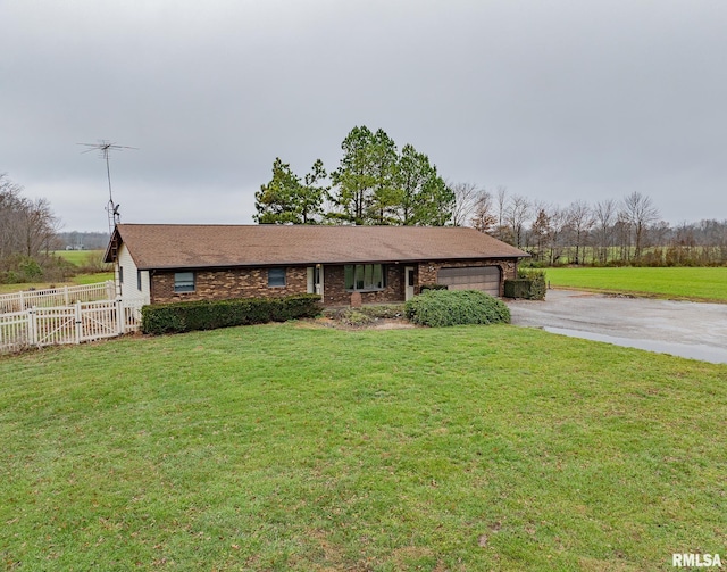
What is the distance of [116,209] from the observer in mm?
17750

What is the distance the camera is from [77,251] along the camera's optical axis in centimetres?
5525

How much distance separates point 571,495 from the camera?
4152 millimetres

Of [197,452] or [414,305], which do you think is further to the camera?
[414,305]

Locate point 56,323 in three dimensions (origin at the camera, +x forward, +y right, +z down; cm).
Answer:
(1162, -912, 111)

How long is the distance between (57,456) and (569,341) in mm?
11579

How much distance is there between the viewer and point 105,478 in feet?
15.2

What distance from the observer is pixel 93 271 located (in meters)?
38.2

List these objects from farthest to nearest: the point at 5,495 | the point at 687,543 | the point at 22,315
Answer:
1. the point at 22,315
2. the point at 5,495
3. the point at 687,543

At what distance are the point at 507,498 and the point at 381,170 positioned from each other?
30.4 m

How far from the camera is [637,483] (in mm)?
4344

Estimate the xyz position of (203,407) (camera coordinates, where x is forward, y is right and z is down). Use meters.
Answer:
(6.63, -2.70, 2.06)

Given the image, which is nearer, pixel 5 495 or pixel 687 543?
pixel 687 543

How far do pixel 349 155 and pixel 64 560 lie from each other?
31.3 m

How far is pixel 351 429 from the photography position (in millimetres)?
5730

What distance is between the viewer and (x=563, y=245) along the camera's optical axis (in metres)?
55.1

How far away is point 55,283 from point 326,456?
1329 inches

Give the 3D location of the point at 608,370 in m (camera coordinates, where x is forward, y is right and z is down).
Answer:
(8.41, 5.26, 1.80)

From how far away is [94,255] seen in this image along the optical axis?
136ft

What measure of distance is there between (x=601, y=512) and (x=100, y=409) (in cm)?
738

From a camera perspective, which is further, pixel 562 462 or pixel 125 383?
pixel 125 383

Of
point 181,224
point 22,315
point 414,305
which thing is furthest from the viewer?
point 181,224

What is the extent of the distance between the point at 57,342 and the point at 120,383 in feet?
17.2
